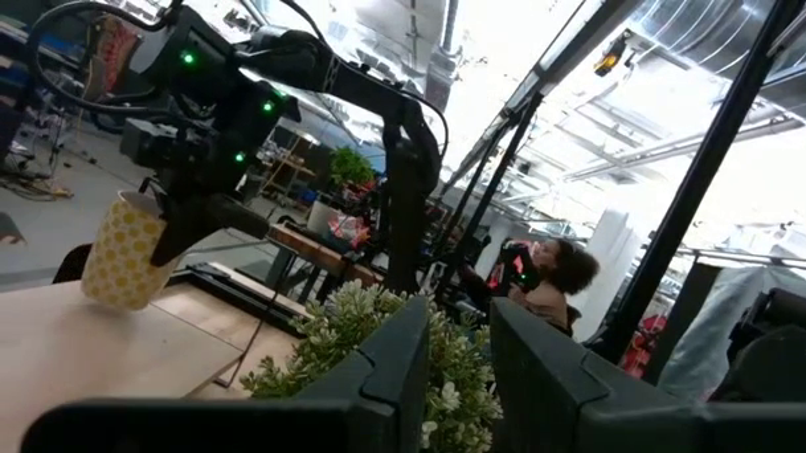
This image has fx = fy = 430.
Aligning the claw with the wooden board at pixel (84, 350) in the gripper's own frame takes 12 inches left and 6 inches down.
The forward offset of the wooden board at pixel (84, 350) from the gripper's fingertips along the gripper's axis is 9 inches.
